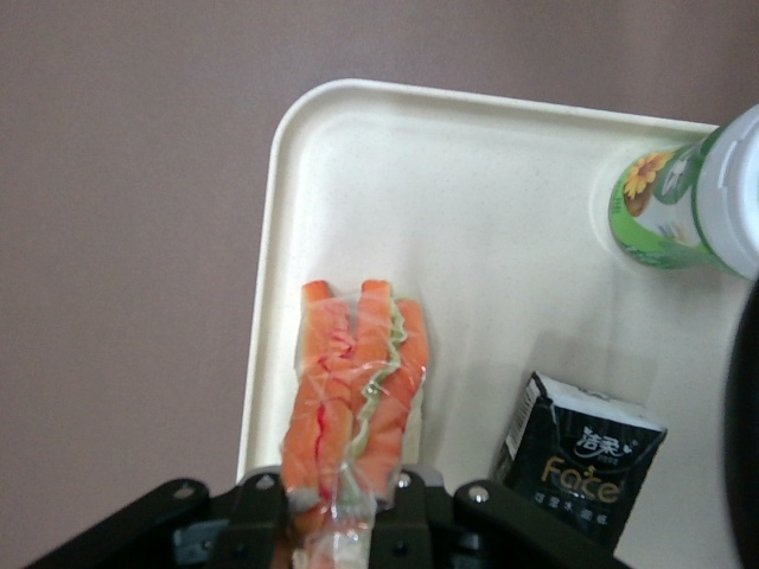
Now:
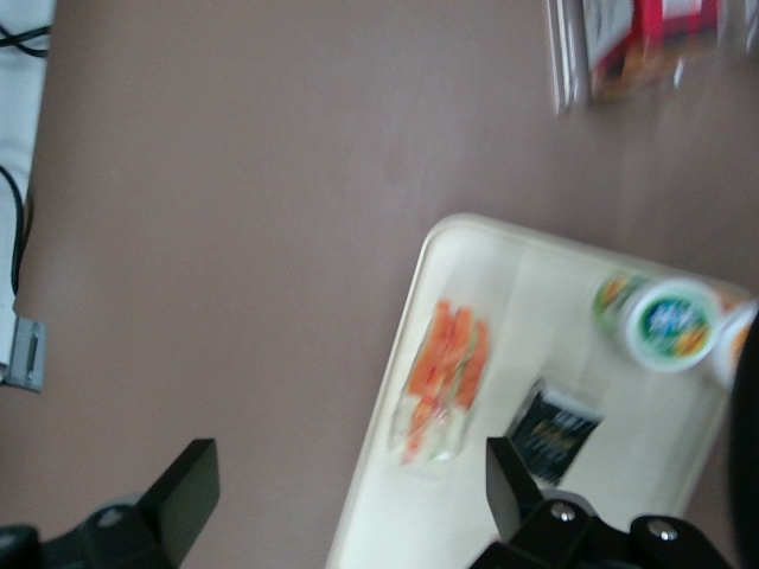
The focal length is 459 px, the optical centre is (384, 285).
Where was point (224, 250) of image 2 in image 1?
out of view
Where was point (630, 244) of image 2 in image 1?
[656, 93]
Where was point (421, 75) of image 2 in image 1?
out of view
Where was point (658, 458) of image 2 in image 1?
out of view
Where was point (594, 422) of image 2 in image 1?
[656, 437]
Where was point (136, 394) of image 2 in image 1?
out of view
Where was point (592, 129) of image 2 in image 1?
out of view
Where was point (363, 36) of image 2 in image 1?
out of view
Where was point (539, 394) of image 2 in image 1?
[538, 401]
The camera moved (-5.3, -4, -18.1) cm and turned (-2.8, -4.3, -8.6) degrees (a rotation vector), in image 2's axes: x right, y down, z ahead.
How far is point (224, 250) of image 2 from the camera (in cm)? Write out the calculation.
Match in image 1: out of view, so can't triangulate
Depth by eye ≈ 41.1 cm
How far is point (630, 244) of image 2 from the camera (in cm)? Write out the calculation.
Match in image 1: (656, 93)
Lens distortion: small
Without the rotation = (656, 93) rotated by (2.8, 4.3, 8.6) degrees = (741, 104)
Disparity in y = 104 - 244 = -140 px
Pixels from centre = 104 - 285 = -181 px
Depth = (focal length · move down - pixels from centre · move ahead) / disparity = (459 · (-4) - (-181) · (-18.1)) / (-140) = (-1836 - 3276.1) / (-140) = -5112.1 / (-140) = 36.5 cm
